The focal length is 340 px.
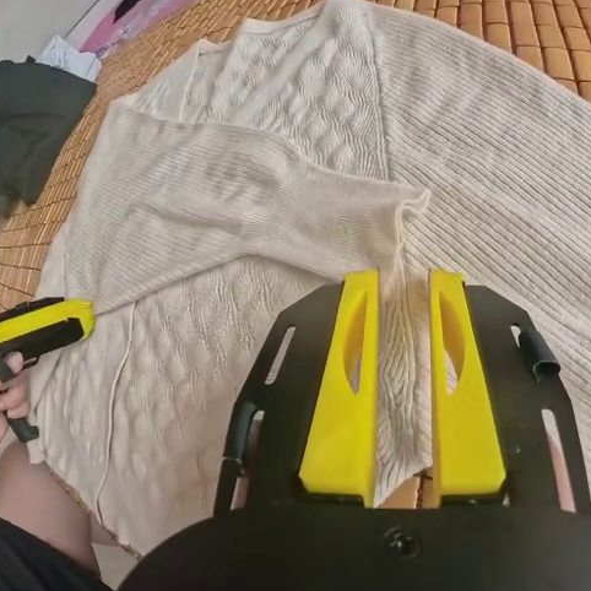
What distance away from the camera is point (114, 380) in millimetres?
304

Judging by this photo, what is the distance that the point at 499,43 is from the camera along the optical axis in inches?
8.28

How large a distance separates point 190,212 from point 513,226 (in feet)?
0.89

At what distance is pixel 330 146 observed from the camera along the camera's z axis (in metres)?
0.26

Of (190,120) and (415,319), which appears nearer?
(415,319)

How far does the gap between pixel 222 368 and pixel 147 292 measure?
115 millimetres

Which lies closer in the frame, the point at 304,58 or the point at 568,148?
the point at 568,148

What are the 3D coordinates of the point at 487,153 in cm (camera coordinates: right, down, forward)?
(12.2, -9.5, 18.9)

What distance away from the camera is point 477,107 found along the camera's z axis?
203mm

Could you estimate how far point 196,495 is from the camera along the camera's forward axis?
23.4 centimetres

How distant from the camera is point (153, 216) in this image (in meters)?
0.35

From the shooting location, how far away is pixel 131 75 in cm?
58.7

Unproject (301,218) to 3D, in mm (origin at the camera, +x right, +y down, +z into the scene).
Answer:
(3, -56, 251)

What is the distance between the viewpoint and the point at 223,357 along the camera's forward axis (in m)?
0.25

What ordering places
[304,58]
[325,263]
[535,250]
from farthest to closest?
[304,58]
[325,263]
[535,250]

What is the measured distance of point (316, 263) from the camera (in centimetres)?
23.1

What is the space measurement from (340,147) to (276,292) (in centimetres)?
12.2

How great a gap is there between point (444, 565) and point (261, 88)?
39.8 cm

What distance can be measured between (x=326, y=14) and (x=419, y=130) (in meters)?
0.23

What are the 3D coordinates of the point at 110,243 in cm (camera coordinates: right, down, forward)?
(-21.1, -5.3, 37.2)

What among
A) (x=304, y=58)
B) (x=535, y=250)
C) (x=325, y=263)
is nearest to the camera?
(x=535, y=250)

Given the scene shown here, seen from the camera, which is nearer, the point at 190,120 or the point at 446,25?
the point at 446,25

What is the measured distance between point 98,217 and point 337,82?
331 millimetres
